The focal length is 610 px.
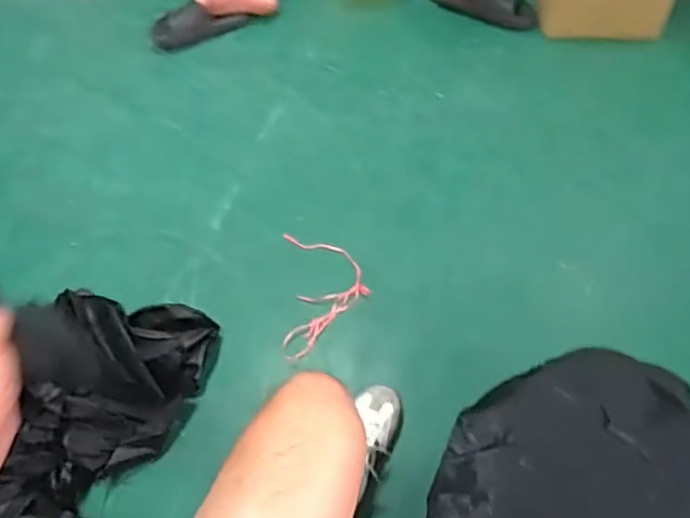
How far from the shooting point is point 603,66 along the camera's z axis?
1.482 metres

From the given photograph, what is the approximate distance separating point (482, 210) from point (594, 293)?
277 mm

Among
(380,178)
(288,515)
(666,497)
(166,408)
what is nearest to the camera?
(288,515)

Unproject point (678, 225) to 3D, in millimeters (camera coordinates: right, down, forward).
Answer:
(639, -63, 1176)

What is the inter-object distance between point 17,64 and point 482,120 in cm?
129.0

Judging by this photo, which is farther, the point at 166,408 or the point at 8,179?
the point at 8,179

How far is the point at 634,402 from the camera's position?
798 millimetres

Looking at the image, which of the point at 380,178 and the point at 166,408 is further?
the point at 380,178

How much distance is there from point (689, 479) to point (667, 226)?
595mm

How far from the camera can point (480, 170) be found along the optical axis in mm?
1362

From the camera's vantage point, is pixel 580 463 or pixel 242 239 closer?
pixel 580 463

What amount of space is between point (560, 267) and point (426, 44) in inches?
29.90

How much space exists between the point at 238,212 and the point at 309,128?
0.305 metres

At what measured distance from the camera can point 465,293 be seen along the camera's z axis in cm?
121.5

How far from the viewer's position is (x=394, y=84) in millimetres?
1593

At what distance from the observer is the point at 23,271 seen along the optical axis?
1.251 m

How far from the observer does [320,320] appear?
1185 mm

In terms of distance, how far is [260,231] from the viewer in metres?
1.313

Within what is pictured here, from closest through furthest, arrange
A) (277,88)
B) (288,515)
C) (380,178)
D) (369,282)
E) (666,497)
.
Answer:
(288,515)
(666,497)
(369,282)
(380,178)
(277,88)

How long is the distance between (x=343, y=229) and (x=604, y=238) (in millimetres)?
528

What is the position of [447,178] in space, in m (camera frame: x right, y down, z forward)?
(0.229, -0.180, 1.365)

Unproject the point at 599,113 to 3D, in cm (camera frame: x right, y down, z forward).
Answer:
(57.5, -33.0, 138.5)

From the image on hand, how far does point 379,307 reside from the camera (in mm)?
1203
